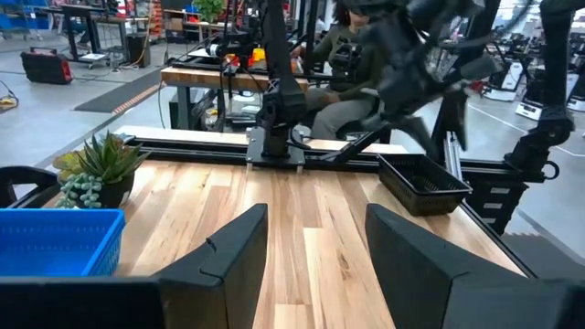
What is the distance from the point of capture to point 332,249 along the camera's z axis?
44.0cm

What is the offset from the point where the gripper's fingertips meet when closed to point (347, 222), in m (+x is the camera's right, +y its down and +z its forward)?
(0.080, 0.075, 0.392)

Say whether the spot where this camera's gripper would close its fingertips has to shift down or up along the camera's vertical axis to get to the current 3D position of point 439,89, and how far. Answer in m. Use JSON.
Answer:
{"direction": "up", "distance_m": 0.124}

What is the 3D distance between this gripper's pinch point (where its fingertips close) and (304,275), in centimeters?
30.6

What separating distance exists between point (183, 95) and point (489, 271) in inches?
71.22

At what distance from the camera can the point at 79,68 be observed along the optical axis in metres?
4.65

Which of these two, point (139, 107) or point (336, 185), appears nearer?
point (336, 185)

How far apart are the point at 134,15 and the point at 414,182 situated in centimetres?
526.8

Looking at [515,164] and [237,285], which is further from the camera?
[515,164]

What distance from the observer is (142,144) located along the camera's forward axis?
66.1 centimetres

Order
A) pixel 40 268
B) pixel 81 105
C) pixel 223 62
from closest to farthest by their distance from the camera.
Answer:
pixel 40 268, pixel 223 62, pixel 81 105

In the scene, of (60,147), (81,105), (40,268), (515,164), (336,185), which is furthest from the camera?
(81,105)

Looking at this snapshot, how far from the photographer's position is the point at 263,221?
91 mm

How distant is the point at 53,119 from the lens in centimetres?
293.4

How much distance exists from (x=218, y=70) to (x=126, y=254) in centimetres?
142.9

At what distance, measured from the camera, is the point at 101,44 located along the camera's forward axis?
15.302 feet

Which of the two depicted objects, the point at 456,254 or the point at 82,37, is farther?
the point at 82,37

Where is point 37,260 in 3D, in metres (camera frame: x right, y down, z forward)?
(-0.307, 0.111, 0.349)

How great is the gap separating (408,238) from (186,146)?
66.9 centimetres

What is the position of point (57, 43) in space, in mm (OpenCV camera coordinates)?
(-3713, -1935, 4576)

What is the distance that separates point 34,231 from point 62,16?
5.70m

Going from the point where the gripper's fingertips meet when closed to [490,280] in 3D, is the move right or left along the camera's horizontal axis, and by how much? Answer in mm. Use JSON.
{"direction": "right", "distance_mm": 27}

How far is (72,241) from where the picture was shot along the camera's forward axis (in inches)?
13.97

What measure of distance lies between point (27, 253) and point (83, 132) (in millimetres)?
2941

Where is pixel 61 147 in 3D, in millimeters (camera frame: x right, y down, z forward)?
(-1948, -163, 2448)

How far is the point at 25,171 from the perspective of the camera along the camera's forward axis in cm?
47.2

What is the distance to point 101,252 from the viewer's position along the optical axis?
11.60 inches
